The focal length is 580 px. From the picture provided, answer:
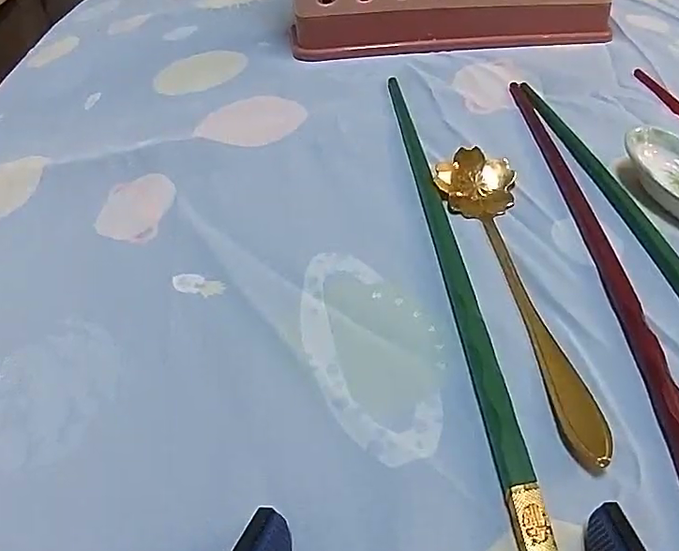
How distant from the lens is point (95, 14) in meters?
0.443

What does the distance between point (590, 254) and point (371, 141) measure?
9.7cm

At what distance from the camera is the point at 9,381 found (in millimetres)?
163

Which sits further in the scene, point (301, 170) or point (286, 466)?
point (301, 170)

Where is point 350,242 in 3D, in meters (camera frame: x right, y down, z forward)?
(0.003, -0.011, 0.184)

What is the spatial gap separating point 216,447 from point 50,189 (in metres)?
0.163

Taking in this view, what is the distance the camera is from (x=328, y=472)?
0.129 m

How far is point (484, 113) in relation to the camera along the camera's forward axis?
0.769 feet

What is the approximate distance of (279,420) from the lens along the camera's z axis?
0.462ft

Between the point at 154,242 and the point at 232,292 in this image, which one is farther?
the point at 154,242

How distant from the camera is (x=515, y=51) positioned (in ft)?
0.931

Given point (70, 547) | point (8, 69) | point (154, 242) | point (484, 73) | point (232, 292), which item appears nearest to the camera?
point (70, 547)

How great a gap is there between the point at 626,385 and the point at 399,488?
6.5 centimetres

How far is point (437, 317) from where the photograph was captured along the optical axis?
15.8 centimetres

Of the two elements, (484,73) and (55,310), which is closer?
(55,310)

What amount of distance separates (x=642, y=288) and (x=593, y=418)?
5.3 centimetres

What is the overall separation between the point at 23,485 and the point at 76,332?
0.175 feet

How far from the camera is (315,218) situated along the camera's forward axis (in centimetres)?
19.4

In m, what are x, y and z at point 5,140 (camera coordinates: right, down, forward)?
(-0.195, -0.084, 0.288)

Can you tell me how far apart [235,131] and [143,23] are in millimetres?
221

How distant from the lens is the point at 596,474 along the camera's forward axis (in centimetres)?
11.8

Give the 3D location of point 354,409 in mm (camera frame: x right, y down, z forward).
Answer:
(4, 33, 140)

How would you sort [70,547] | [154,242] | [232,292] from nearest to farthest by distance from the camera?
[70,547] → [232,292] → [154,242]
